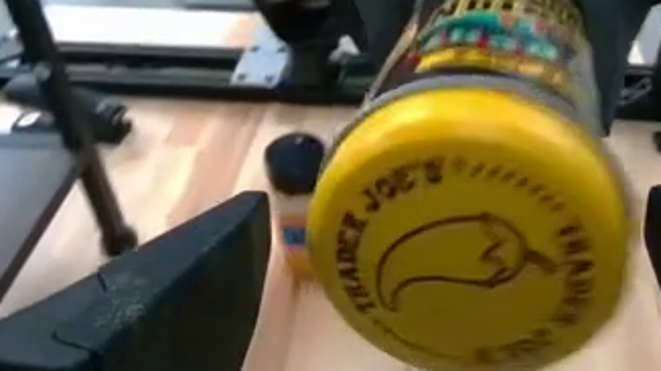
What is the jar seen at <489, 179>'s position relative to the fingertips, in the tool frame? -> 0.001m to the right, then 0.019m up, then 0.024m back.
